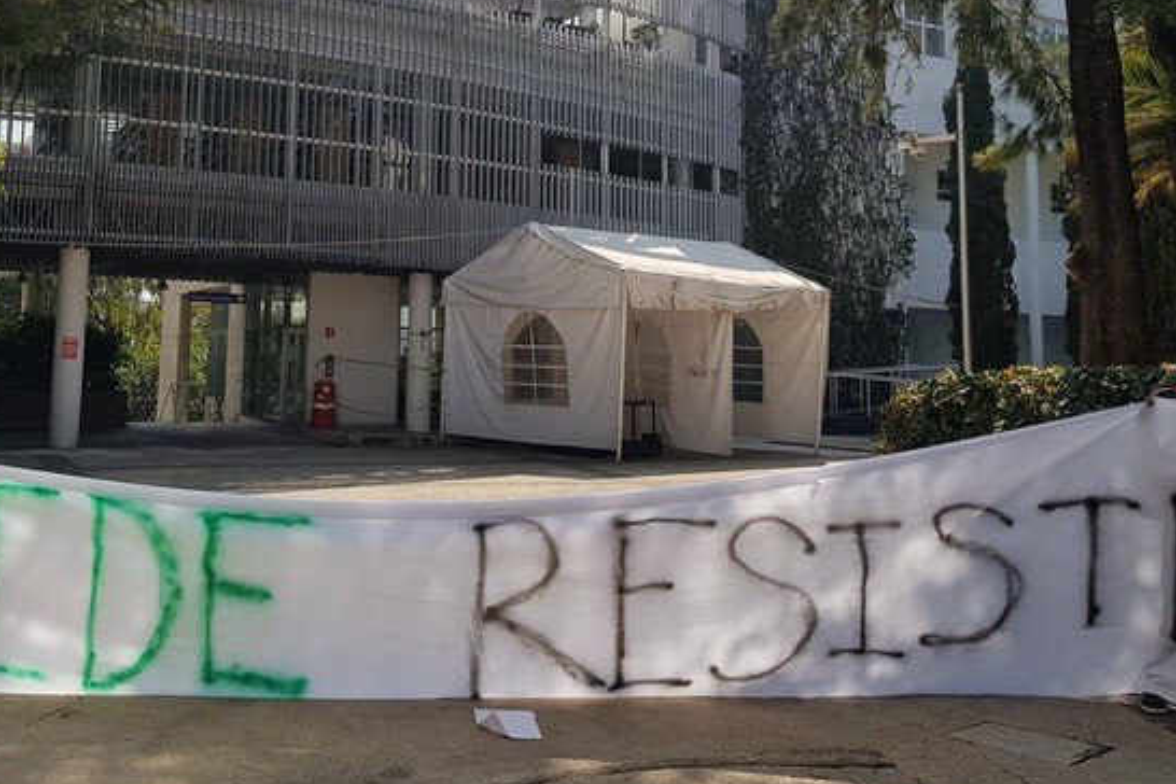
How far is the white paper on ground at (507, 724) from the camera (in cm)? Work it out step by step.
Edge pixels: (474, 722), (539, 726)
Actual size: about 28.2 cm
Size in the image = sqrt((539 - 474)^2 + (726 - 722)^2) = 65 px
Focal length: about 1320 px
Depth = focal length * actual size / size in the image = 1320 * 28.2 / 65 = 572.7 cm
